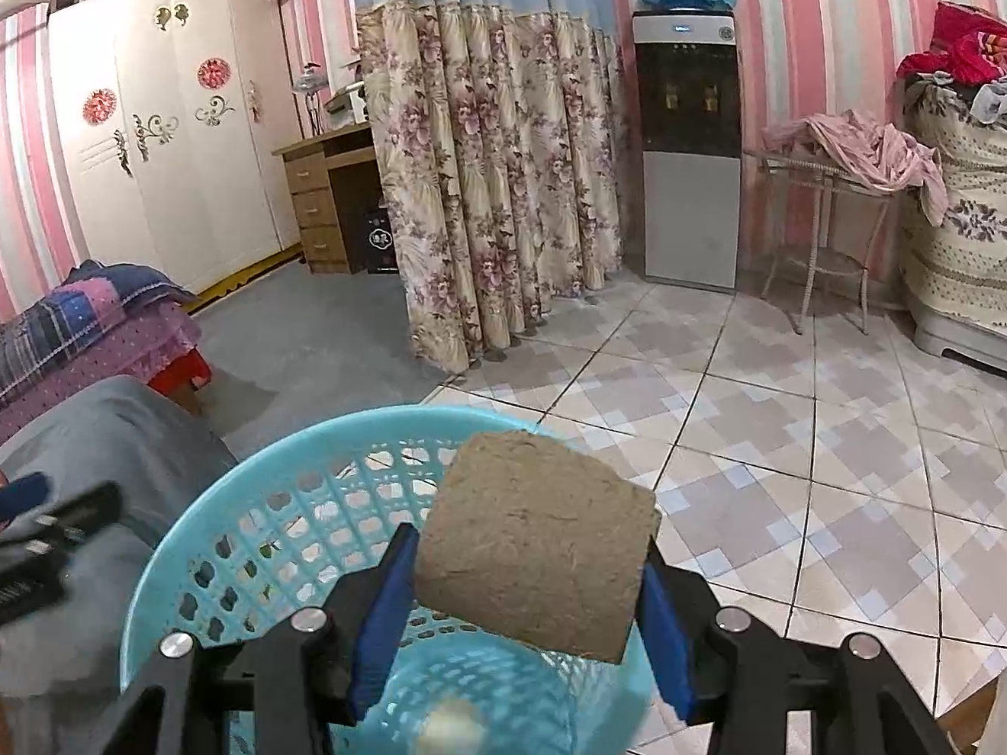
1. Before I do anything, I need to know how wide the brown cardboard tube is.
2.0 inches
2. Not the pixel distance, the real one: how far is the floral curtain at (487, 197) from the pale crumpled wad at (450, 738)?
41.6 inches
